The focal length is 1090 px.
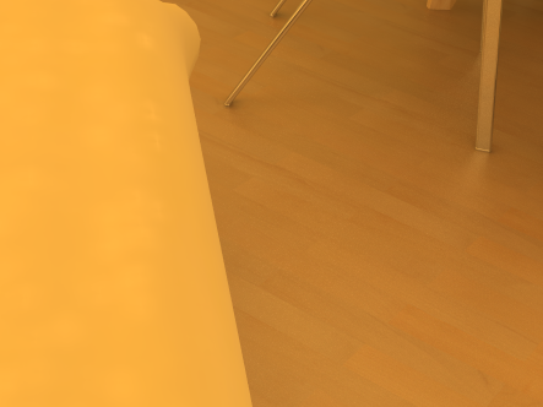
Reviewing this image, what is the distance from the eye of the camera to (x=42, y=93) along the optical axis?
127 centimetres

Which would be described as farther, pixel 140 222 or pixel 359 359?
pixel 359 359

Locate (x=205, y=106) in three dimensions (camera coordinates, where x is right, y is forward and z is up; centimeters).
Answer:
(-13, 220, 20)

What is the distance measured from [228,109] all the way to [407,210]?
1.51 feet

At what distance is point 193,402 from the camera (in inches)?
34.2

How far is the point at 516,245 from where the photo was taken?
1.89 m

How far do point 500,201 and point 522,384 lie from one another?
0.50m

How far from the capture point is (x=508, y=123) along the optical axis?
2.28 metres

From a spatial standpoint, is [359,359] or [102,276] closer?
[102,276]

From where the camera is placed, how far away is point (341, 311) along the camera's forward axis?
168 cm

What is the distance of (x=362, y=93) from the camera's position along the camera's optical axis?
91.3 inches

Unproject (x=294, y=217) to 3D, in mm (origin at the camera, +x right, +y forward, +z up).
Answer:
(40, 1886, -24)

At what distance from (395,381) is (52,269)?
70 cm

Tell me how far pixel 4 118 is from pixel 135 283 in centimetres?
33

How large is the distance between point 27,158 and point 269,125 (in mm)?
1046

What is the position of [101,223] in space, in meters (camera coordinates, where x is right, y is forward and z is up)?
(-0.17, 1.06, -0.02)

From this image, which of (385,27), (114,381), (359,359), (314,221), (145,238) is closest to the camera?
(114,381)

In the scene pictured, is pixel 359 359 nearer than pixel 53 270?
No

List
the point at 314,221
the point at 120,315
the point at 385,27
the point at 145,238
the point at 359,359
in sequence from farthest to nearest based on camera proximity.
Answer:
the point at 385,27 → the point at 314,221 → the point at 359,359 → the point at 145,238 → the point at 120,315

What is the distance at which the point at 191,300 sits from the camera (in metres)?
0.98

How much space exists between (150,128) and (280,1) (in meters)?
1.43

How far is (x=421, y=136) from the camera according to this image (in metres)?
2.19

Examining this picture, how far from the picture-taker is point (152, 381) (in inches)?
34.7
